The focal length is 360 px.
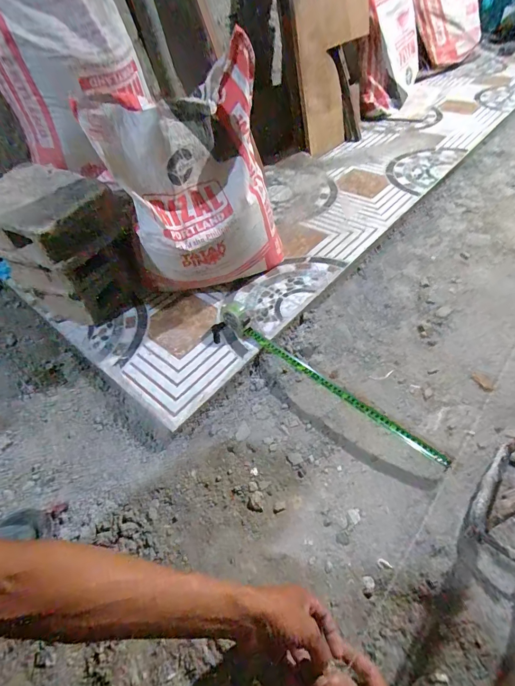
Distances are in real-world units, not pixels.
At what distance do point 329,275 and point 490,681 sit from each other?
75.1cm

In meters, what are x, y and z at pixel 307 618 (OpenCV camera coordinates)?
(0.056, 0.310, 0.403)

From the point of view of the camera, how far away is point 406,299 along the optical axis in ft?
2.915

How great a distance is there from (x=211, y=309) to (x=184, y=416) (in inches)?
11.54

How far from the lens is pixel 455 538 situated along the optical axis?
0.514 metres

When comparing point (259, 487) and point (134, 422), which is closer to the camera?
point (259, 487)

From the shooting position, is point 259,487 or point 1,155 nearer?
point 259,487

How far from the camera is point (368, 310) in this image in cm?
87.4

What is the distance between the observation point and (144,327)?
2.770 feet

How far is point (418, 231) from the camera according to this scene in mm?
1039

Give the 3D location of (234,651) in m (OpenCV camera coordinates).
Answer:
(-0.030, 0.408, 0.475)

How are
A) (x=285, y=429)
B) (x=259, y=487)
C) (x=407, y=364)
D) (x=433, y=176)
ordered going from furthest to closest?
(x=433, y=176)
(x=407, y=364)
(x=285, y=429)
(x=259, y=487)

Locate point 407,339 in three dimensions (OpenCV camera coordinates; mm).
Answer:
(339, -7, 814)

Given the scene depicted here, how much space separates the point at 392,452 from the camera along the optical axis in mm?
634

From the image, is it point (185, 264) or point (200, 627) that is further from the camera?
point (185, 264)

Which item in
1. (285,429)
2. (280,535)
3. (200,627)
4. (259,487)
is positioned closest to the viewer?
(200,627)

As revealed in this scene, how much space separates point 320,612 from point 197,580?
18.2 cm

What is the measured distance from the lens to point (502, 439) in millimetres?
627

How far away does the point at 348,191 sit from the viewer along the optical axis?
115.8 cm

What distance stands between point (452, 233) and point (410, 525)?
0.833 meters

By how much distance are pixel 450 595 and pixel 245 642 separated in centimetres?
28.1

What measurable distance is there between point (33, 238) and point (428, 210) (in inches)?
41.56

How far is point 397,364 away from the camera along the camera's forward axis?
2.544 feet
